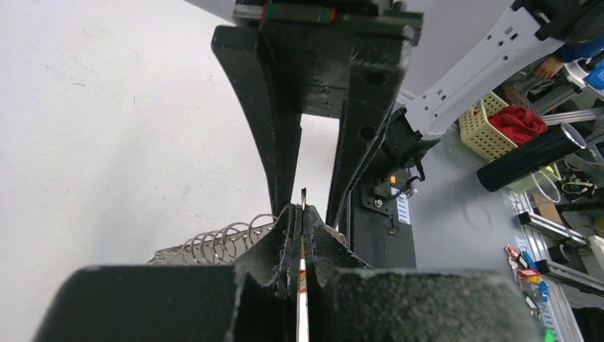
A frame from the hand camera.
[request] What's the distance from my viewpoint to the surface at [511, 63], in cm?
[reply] 36.9 centimeters
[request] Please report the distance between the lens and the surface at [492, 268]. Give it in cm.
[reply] 64.6 centimeters
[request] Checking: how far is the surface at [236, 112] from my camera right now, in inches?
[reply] 20.5 inches
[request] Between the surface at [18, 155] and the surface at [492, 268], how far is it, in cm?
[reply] 80.7 centimeters
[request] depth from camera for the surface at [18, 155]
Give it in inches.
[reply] 13.4 inches
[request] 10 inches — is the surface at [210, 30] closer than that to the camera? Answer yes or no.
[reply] No
